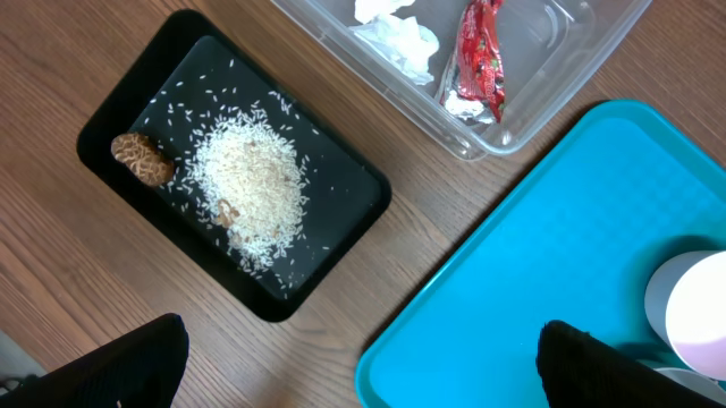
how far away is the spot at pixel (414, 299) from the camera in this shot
Around 38.0 centimetres.
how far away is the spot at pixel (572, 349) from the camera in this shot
Around 8.1 centimetres.
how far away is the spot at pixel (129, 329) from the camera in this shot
Around 40.8 centimetres.
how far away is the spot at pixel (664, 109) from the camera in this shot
Around 36.2 centimetres.
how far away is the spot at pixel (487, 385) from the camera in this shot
Around 39.3 centimetres.
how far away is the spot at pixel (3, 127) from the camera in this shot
Around 39.6 centimetres.
